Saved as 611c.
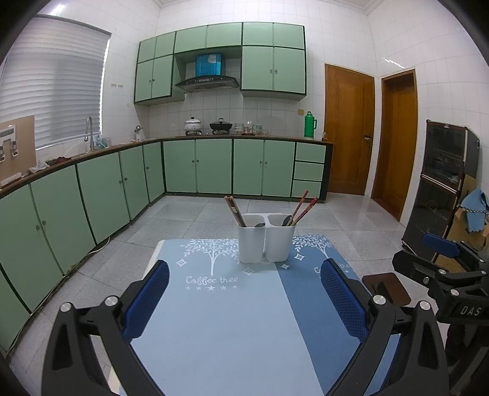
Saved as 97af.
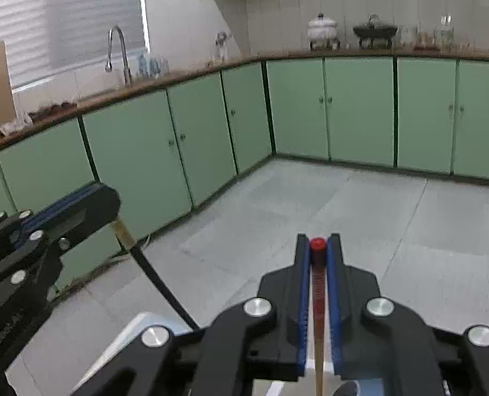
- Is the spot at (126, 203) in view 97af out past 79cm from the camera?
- Yes.
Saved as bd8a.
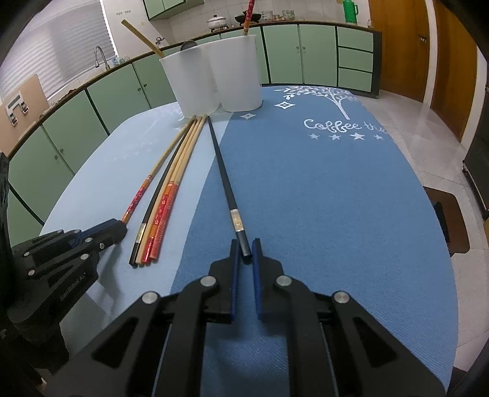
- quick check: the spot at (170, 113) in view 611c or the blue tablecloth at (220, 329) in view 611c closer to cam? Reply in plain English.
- The nearer one is the blue tablecloth at (220, 329) in view 611c.
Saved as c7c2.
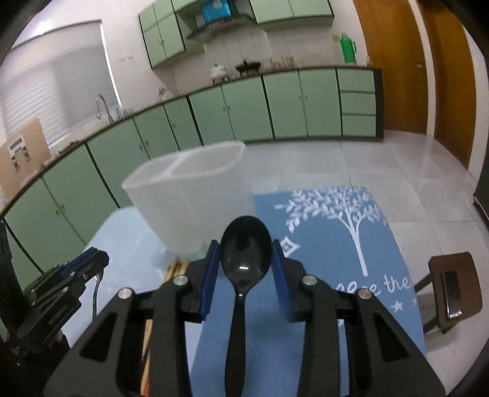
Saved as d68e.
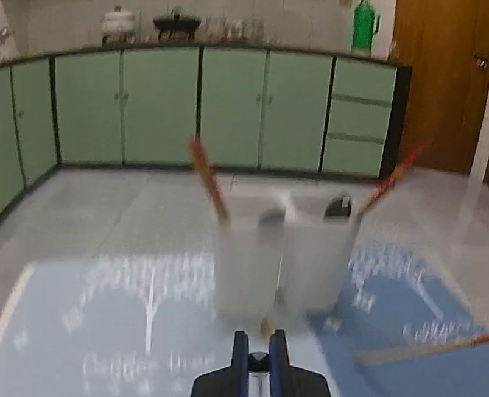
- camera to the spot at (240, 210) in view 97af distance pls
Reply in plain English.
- The camera is 189.3cm from the spot at (240, 210) in view 97af.
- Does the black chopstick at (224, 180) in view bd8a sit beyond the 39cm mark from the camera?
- No.
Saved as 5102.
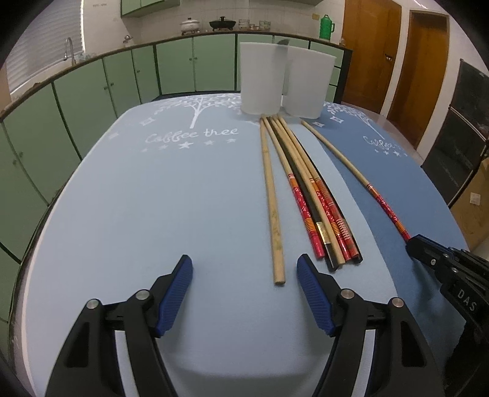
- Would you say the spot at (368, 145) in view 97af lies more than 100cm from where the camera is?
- Yes.
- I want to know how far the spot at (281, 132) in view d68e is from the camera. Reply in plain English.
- Approximately 214.1cm.
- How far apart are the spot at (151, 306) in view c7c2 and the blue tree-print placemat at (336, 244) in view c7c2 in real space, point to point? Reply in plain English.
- My estimate is 20.6cm.
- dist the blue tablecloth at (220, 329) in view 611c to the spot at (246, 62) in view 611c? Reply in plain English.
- Roughly 246.1cm.
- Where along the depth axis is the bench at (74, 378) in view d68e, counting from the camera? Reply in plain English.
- It's 29.6cm away.
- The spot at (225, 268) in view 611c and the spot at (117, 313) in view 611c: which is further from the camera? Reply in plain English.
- The spot at (225, 268) in view 611c, I'd say.
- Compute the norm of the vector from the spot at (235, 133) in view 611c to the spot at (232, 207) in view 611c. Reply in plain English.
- Estimated: 205.8cm.
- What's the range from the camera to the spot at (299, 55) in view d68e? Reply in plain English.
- I'd say 194.7cm.
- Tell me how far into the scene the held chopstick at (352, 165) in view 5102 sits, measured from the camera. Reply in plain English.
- About 19.6cm.
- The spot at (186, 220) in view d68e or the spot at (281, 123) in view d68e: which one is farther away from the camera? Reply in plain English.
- Probably the spot at (281, 123) in view d68e.
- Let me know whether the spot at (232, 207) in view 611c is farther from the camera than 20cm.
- Yes.
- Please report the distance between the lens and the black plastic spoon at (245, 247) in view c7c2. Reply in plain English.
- The depth is 11.5cm.
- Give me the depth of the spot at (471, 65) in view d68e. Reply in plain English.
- Maybe 236.9cm.
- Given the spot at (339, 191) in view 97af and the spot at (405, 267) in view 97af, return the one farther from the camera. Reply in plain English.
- I think the spot at (339, 191) in view 97af.
